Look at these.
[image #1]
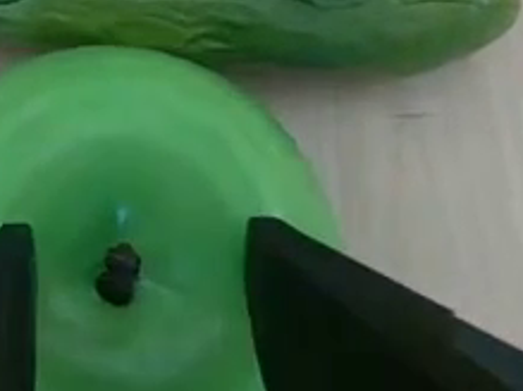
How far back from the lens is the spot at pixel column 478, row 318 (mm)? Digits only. 186
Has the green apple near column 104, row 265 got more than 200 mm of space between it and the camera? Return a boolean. false
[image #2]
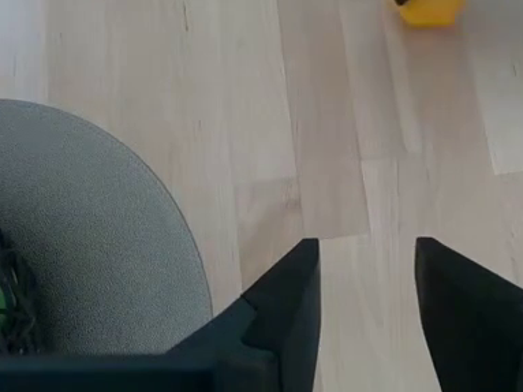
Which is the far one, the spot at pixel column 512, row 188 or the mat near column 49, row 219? mat near column 49, row 219
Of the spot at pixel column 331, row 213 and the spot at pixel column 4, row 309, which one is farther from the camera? spot at pixel column 331, row 213
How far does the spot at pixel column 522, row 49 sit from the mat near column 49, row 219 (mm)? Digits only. 377
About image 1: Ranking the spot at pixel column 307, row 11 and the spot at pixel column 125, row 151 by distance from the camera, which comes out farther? spot at pixel column 307, row 11
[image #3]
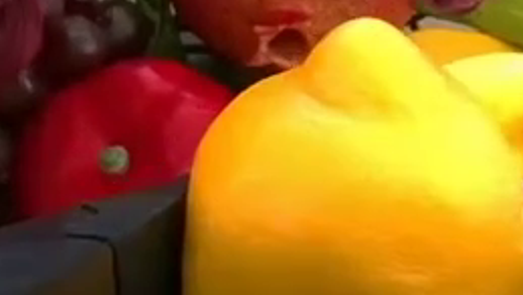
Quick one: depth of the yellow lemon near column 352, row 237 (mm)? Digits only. 82
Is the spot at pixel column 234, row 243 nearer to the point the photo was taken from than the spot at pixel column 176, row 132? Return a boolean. true
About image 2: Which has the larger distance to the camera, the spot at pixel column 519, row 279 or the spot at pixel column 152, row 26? spot at pixel column 152, row 26
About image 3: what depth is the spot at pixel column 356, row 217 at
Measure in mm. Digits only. 82
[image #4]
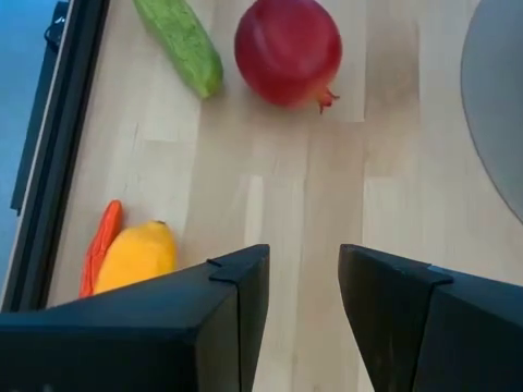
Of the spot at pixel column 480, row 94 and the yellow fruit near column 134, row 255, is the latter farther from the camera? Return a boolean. false
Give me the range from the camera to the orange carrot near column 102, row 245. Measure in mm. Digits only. 262
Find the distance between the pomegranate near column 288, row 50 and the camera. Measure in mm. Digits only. 244
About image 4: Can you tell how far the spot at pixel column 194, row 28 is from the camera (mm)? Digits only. 290
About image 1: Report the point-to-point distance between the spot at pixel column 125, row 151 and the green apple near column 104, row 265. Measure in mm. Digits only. 17
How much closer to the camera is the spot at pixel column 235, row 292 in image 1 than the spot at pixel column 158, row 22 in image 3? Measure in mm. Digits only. 60
